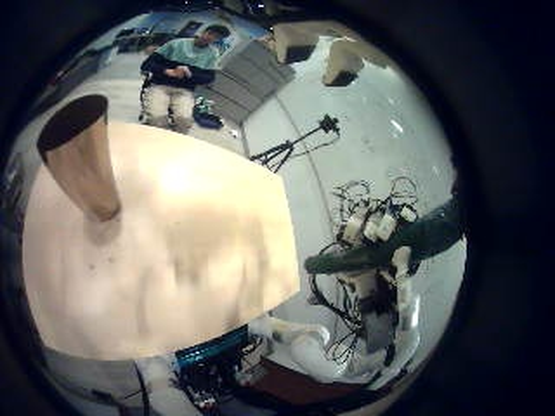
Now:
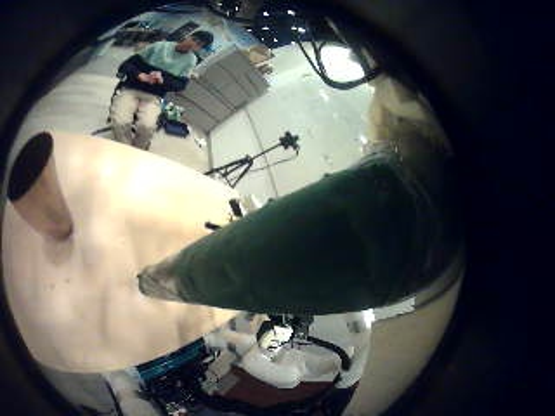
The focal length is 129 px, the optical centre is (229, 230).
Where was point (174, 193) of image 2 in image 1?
[222, 176]
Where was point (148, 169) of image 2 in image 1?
[195, 153]
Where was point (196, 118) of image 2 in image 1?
[227, 110]
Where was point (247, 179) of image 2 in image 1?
[288, 165]
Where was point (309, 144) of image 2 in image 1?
[347, 129]
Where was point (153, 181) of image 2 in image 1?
[202, 164]
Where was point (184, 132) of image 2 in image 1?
[217, 124]
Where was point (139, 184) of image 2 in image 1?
[189, 167]
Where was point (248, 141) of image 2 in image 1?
[284, 127]
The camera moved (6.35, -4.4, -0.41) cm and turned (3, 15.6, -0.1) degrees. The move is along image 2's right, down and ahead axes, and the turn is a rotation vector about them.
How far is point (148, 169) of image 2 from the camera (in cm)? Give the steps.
In image 1: (195, 153)
Lens distortion: too large to triangulate
Depth by eye ≈ 42.9 cm
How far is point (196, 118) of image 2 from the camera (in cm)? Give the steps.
In image 1: (227, 110)
Lens distortion: too large to triangulate
Depth by eye ≈ 164.0 cm
